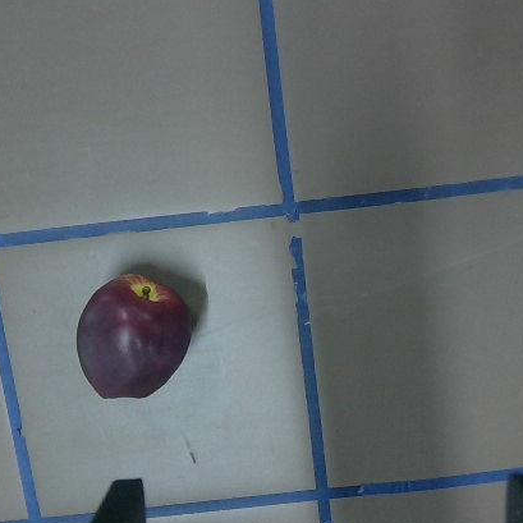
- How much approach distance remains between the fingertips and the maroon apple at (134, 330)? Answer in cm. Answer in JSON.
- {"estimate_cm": 23.7}
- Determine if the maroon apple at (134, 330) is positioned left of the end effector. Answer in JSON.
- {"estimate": true}
